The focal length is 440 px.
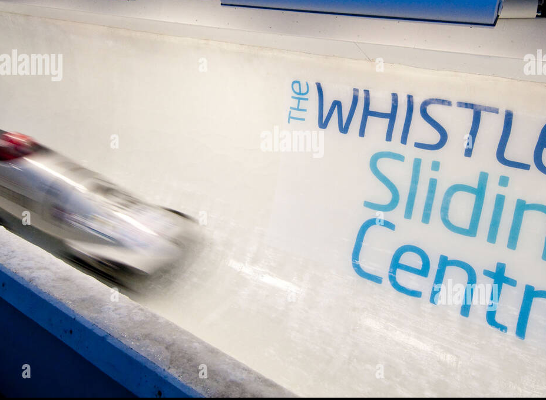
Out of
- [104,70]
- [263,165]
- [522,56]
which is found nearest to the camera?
[522,56]

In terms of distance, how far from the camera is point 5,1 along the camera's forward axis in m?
5.14

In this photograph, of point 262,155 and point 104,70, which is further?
point 104,70

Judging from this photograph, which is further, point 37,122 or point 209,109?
point 37,122

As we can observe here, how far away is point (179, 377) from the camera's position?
4.79 ft

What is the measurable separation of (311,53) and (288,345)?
2.32 m

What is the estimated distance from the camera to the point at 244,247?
3.81 metres

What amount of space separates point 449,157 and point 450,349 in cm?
132

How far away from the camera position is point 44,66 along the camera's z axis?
5.77 meters

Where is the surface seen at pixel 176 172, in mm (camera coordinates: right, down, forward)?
(-961, -283, 4436)

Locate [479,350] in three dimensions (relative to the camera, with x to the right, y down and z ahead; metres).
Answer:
(1.36, 0.98, 2.91)

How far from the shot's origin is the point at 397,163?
3.35 meters

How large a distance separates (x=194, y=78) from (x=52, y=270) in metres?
2.89

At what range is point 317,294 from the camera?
11.2 ft

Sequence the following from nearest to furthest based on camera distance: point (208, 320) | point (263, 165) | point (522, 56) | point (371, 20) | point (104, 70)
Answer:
point (522, 56) < point (371, 20) < point (208, 320) < point (263, 165) < point (104, 70)

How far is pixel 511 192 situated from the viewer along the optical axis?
9.65 feet

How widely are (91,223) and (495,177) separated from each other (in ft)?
9.74

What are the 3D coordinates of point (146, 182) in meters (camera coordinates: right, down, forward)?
(-1.29, -0.19, 4.55)

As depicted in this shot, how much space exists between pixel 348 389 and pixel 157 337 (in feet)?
5.46

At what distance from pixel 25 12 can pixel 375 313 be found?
221 inches

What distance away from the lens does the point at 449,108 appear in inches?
123

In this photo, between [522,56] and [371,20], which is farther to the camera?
[371,20]

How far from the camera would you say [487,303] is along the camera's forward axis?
117 inches
